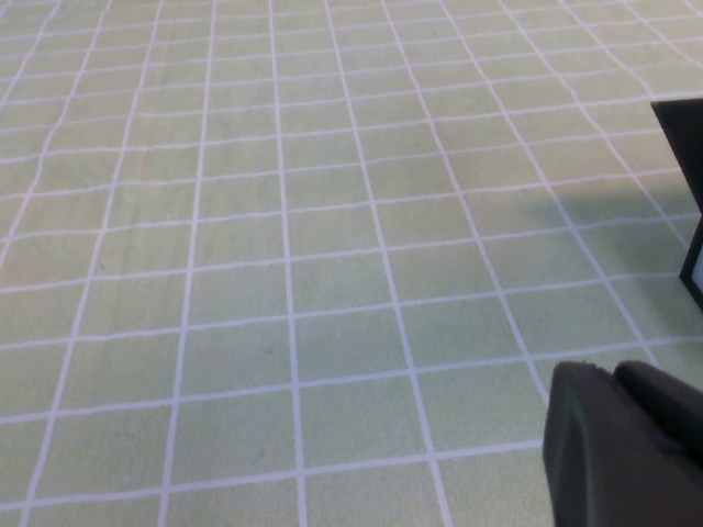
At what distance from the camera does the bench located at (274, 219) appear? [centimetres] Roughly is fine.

Approximately 35 cm.

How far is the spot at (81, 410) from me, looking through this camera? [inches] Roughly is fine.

Approximately 11 in.

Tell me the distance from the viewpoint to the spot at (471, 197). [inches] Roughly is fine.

Approximately 14 in.

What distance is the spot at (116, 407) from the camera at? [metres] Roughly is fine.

Approximately 0.27 m.

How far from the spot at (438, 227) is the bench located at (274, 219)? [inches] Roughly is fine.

Approximately 3 in.

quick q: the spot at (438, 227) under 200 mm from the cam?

No.

